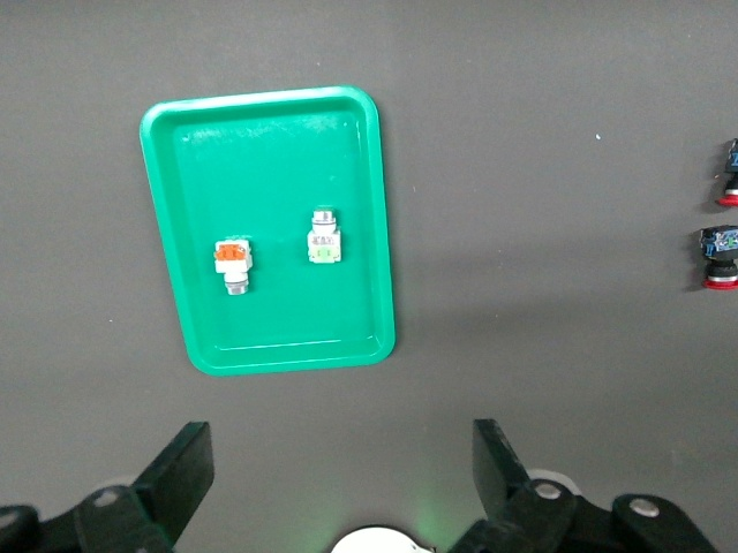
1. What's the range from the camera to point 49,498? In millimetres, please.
Maybe 661mm.
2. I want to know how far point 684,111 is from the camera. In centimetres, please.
Looks like 51.0cm.
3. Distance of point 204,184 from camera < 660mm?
Yep.
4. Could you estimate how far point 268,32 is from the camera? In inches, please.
About 19.0in from the camera.
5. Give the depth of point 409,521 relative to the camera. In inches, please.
Its depth is about 26.7in.
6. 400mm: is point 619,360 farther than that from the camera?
Yep.
